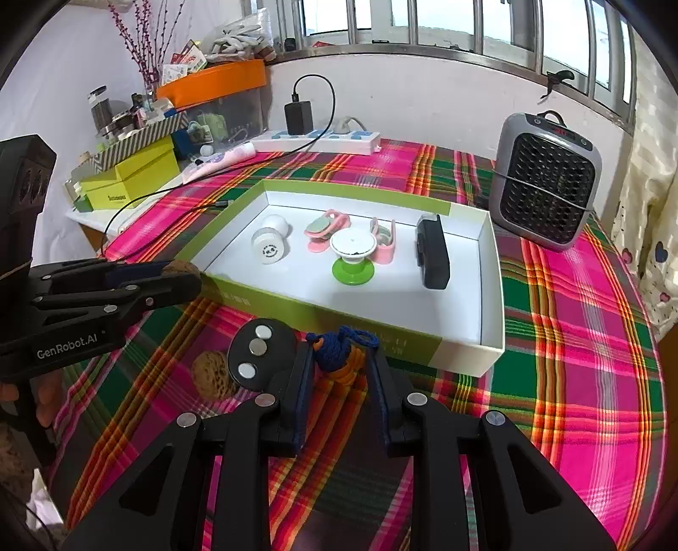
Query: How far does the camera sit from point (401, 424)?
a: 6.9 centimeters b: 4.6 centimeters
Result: a: 6.9 centimeters
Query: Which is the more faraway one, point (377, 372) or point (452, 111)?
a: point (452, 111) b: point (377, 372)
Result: a: point (452, 111)
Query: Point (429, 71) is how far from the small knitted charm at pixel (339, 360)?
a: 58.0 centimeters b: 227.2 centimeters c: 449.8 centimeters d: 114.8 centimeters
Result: a: 58.0 centimeters
